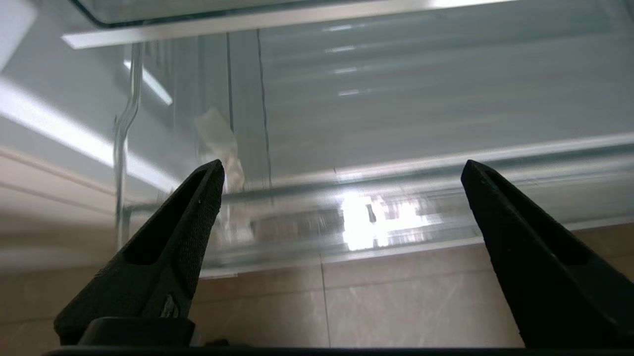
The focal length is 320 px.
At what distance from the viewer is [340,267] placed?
3.370 ft
